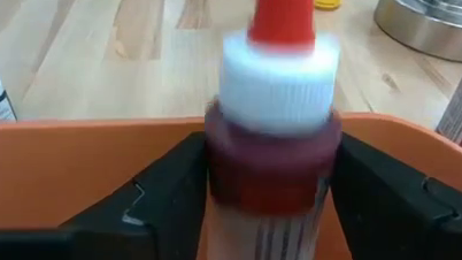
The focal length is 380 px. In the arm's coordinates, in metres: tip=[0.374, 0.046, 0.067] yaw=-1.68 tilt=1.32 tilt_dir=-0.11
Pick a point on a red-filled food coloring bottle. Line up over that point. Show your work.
Red-filled food coloring bottle: pixel (274, 131)
Spot straight below the gripper: (275, 151)
Gap right in the picture: about -0.003 m
Gap up in the picture: about -0.016 m (as if seen from straight overhead; perspective puts the point's pixel above the landing spot)
Picture right, in the arm's axes = (cos(yaw), sin(yaw)) = (cos(-1.68), sin(-1.68)) = (-0.109, -0.994)
Picture up, in the arm's axes = (-sin(yaw), cos(yaw)) = (0.994, -0.109)
Move = gap right * picture right + gap up * picture up = -0.003 * (-0.109, -0.994) + (-0.016) * (0.994, -0.109) = (-0.016, 0.005) m
Goal = tip + move = (0.374, 0.046) + (-0.016, 0.005) = (0.358, 0.051) m
Distance to move = sqrt((-0.016)^2 + 0.005^2) = 0.017 m
Lined up before moving (within 0.02 m)? 0.017 < 0.02, so yes
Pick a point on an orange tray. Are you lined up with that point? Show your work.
Orange tray: pixel (23, 176)
Spot straight below the gripper: (275, 151)
Gap right in the picture: about -0.076 m
Gap up in the picture: about -0.001 m
Picture right, in the arm's axes = (cos(yaw), sin(yaw)) = (cos(-1.68), sin(-1.68)) = (-0.109, -0.994)
Picture up, in the arm's axes = (-sin(yaw), cos(yaw)) = (0.994, -0.109)
Move = gap right * picture right + gap up * picture up = -0.076 * (-0.109, -0.994) + (-0.001) * (0.994, -0.109) = (0.007, 0.076) m
Goal = tip + move = (0.374, 0.046) + (0.007, 0.076) = (0.381, 0.122) m
Distance to move = sqrt(0.007^2 + 0.076^2) = 0.076 m
Lined up (within 0.02 m)? 0.076 >= 0.02, so no
